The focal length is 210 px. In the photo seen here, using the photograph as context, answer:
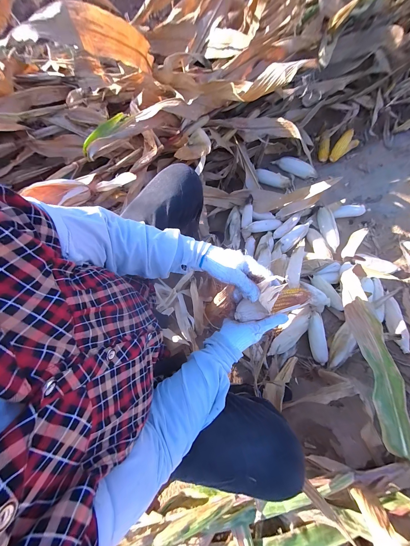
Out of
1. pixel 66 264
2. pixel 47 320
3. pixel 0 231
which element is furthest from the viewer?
pixel 66 264

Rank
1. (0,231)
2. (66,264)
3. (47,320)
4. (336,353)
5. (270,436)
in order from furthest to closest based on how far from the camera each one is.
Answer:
(336,353) → (270,436) → (66,264) → (47,320) → (0,231)

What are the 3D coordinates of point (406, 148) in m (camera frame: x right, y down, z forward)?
(1.068, -0.658, 1.136)

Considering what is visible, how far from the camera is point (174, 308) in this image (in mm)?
841

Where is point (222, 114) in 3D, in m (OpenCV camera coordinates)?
(0.074, -0.653, 0.881)

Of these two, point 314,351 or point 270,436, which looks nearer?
point 270,436

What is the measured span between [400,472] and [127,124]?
131.0cm

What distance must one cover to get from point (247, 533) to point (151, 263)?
72.1 cm

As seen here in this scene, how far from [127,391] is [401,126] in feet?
5.605

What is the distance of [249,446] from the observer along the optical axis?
35.5cm

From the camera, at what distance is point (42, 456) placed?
0.571 ft

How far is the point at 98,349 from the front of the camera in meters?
0.255

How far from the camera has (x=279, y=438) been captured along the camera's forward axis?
0.369 m

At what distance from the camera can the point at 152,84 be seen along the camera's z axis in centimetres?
66.8

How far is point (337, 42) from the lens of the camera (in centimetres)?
93.0

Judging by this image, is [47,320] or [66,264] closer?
[47,320]

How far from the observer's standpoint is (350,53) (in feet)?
3.185

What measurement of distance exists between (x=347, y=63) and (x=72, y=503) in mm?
1575

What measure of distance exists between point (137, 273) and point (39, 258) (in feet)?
0.721

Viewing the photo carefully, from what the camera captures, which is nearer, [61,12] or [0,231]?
[0,231]

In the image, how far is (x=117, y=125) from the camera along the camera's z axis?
0.678m

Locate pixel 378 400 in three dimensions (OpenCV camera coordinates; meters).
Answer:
(0.513, 0.378, 0.634)

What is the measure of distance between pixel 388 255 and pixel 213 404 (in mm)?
1091
